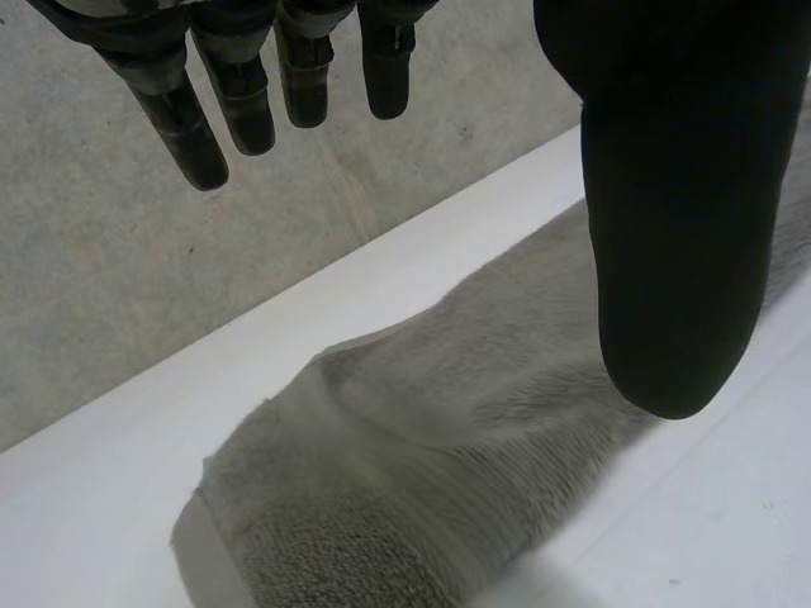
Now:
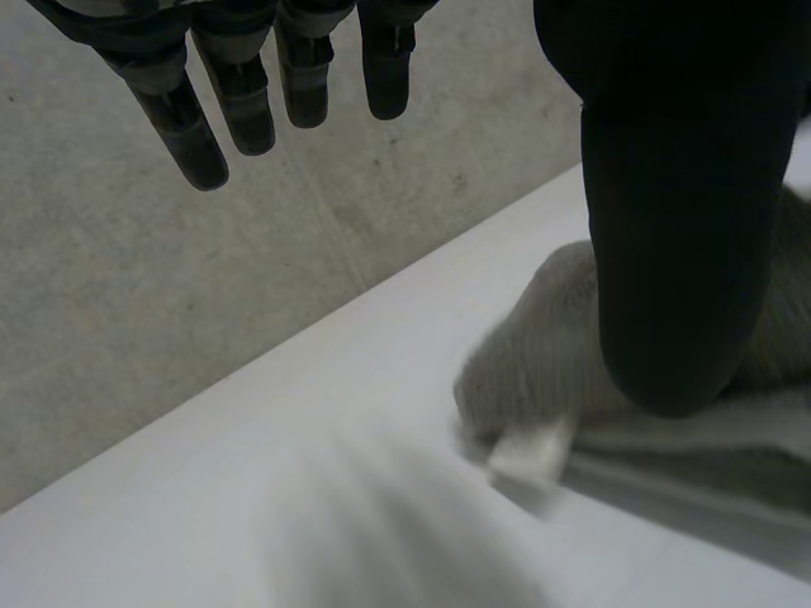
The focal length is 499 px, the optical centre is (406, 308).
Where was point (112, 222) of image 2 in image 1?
[110, 159]
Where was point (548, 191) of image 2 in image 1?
[554, 146]
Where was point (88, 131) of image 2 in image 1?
[84, 61]
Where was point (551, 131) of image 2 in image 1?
[560, 85]
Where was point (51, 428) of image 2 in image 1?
[50, 368]
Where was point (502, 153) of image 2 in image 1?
[509, 106]
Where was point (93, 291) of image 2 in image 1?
[91, 231]
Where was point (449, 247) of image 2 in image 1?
[453, 200]
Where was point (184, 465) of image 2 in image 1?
[188, 402]
